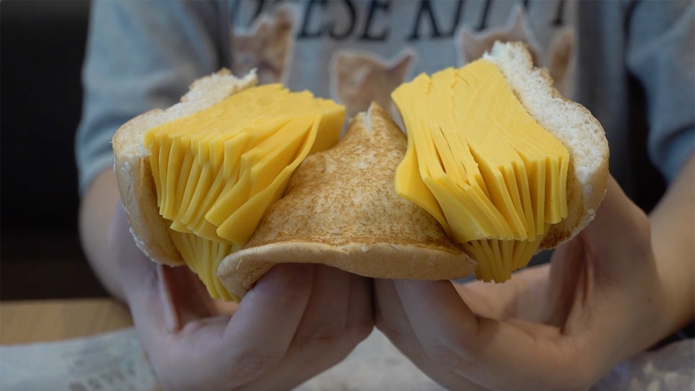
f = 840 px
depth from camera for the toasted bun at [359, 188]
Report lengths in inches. Somewhere near 12.1in.
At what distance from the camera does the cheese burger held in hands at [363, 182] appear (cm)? 31.1cm, roughly.
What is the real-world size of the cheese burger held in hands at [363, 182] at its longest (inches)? Roughly 7.1in at its longest.
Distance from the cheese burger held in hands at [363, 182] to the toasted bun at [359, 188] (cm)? approx 0.4cm
